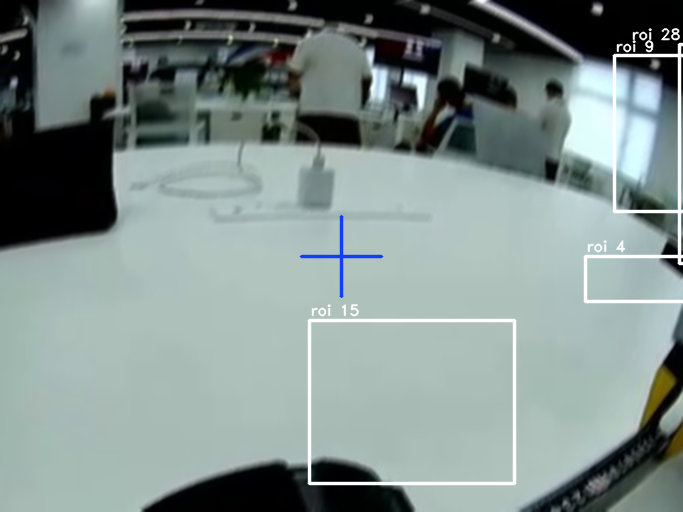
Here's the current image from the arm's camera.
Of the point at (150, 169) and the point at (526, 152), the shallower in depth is the point at (150, 169).
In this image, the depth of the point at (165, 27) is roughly 17.8 ft.
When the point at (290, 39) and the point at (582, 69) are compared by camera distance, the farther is the point at (290, 39).
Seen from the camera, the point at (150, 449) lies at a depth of 0.5 ft.
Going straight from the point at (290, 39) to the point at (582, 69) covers 15.1 ft.
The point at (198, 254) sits 1.2 ft from the camera.
